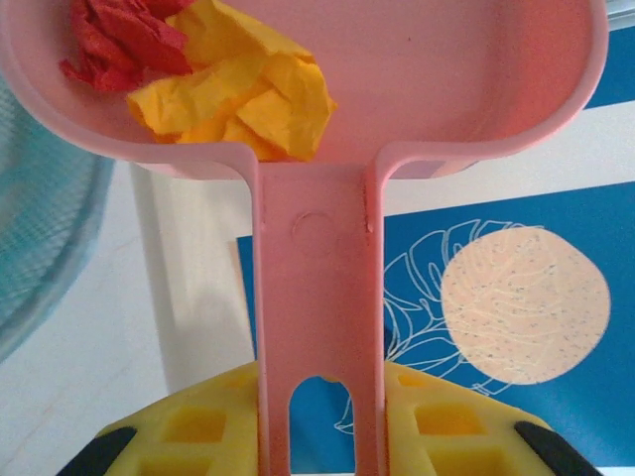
<question>The spot at (64, 27) is how far from the camera?
(A) 10 cm (B) 6 cm</question>
<answer>A</answer>
<question>Quick one: the spot at (126, 438) nearer the lens than the spot at (27, 26)?
(A) Yes (B) No</question>
<answer>A</answer>
<question>Am I right that the spot at (148, 138) is closer to the camera than the spot at (302, 351), or not?
(A) No (B) Yes</question>
<answer>A</answer>
<question>How far is the spot at (305, 265) from me, looking through this camera?
(A) 8 cm (B) 15 cm (C) 4 cm</question>
<answer>A</answer>
<question>what's the real distance the spot at (64, 27) to the spot at (305, 265)
(A) 19 cm (B) 9 cm</question>
<answer>B</answer>
<question>Give the depth of the spot at (579, 95) relative to the camera.
(A) 8 cm (B) 6 cm</question>
<answer>A</answer>
<question>what's the real distance the spot at (579, 95) to the spot at (126, 438)
(A) 11 cm (B) 7 cm</question>
<answer>A</answer>
<question>For the log: distance between the spot at (302, 351) and the spot at (148, 138)?
(A) 12 cm (B) 5 cm (C) 7 cm</question>
<answer>C</answer>
